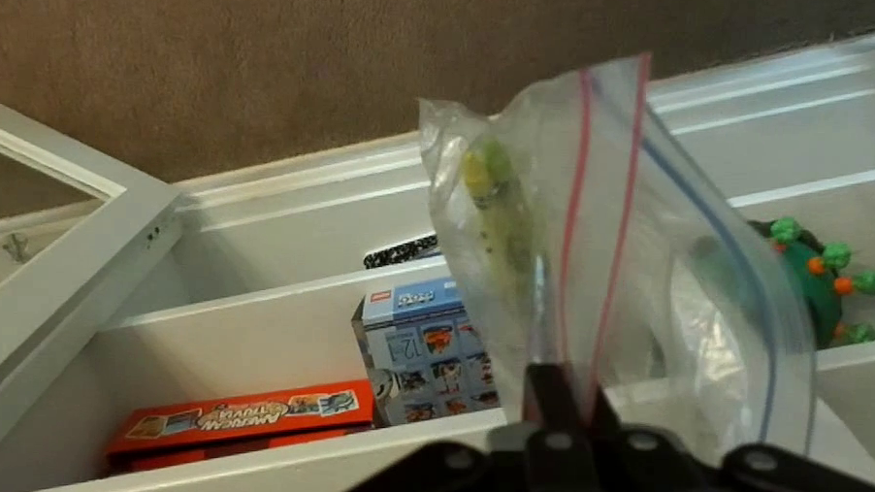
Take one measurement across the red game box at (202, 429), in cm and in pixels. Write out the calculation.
True span ≈ 27.5 cm
Opposite edges: (108, 444), (373, 403)
Span in the image = √((373 − 108)² + (444 − 403)²) = 268 px
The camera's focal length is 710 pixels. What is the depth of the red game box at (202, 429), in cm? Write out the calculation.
Depth = focal length × true span ÷ span in the image = 710 × 27.5 ÷ 268 = 72.9 cm
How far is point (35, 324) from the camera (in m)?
0.614
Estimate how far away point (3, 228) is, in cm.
101.0
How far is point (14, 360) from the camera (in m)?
0.582
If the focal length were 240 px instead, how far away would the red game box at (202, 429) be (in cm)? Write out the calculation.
Depth = focal length × true span ÷ span in the image = 240 × 27.5 ÷ 268 = 24.6 cm
